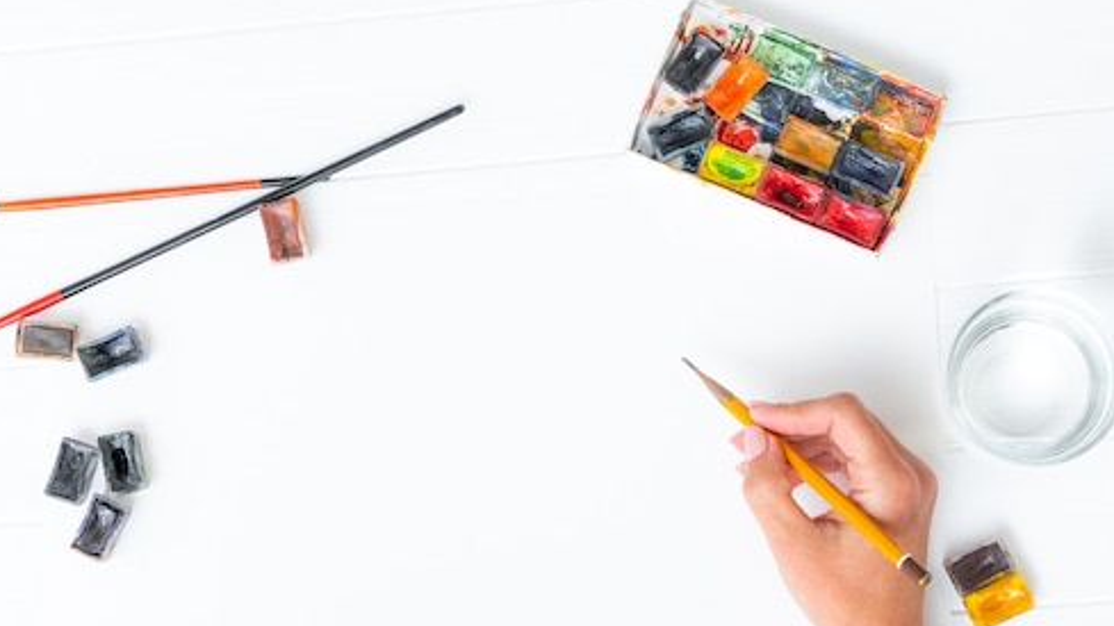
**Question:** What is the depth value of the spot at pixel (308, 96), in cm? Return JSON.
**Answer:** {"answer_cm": 92.3}

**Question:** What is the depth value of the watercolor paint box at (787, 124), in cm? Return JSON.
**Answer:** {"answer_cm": 90.0}

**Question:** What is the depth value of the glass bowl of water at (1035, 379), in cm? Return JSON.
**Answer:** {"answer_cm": 89.5}

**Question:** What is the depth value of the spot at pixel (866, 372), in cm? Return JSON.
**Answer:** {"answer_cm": 91.3}

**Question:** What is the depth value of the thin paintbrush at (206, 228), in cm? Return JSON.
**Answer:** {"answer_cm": 91.8}

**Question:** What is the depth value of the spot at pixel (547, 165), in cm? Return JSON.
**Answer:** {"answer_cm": 91.7}

